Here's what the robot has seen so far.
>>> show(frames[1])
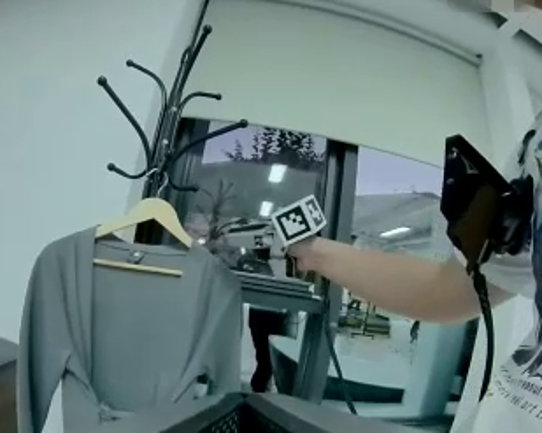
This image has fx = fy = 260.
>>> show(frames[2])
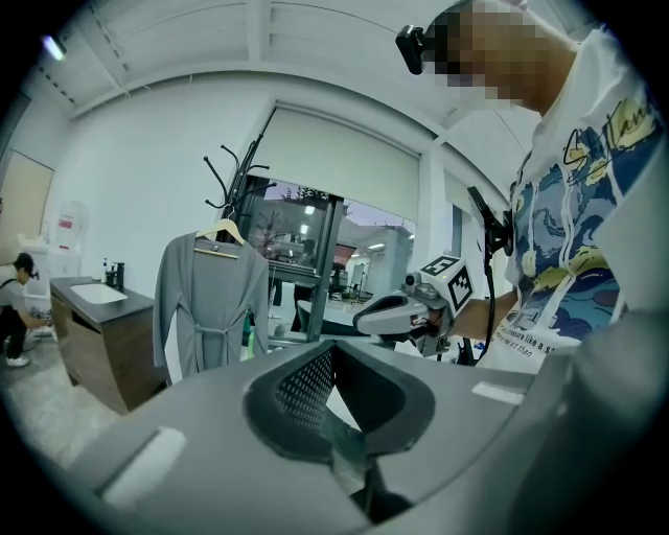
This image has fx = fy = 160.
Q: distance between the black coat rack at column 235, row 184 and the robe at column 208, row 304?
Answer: ~55.8 cm
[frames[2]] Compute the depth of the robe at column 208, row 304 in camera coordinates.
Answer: Depth: 54.6 cm.
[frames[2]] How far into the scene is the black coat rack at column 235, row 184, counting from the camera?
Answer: I'd estimate 62.9 cm.
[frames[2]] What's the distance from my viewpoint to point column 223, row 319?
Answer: Its depth is about 57.4 cm.
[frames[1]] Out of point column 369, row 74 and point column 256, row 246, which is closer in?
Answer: Point column 256, row 246 is closer to the camera.
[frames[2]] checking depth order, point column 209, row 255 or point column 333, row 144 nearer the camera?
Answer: Point column 209, row 255 is nearer the lens.
